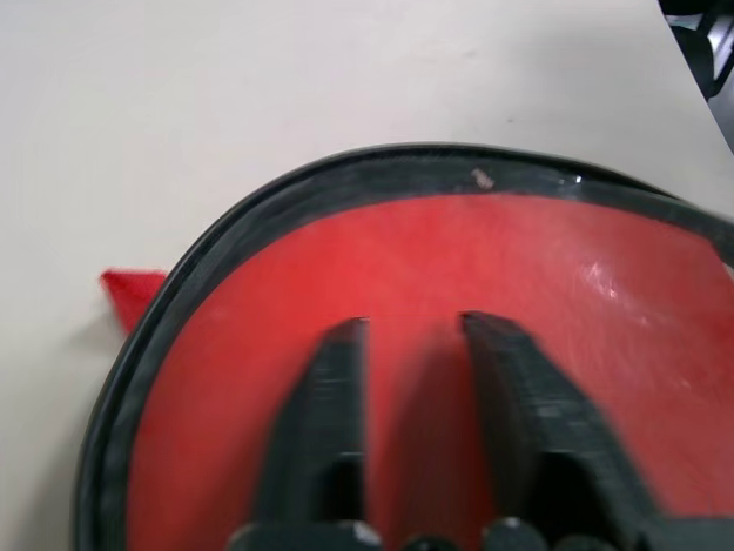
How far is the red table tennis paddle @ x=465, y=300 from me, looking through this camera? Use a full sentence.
The z-distance from the camera to the red table tennis paddle @ x=465, y=300 is 115 mm.

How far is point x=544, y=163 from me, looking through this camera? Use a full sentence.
The z-distance from the camera to point x=544, y=163 is 156 mm.

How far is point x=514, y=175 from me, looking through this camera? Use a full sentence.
The z-distance from the camera to point x=514, y=175 is 149 mm.

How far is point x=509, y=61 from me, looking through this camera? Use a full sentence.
The z-distance from the camera to point x=509, y=61 is 232 mm.

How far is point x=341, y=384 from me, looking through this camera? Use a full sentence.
The z-distance from the camera to point x=341, y=384 is 75 mm.

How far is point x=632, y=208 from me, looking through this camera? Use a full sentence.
The z-distance from the camera to point x=632, y=208 is 142 mm.

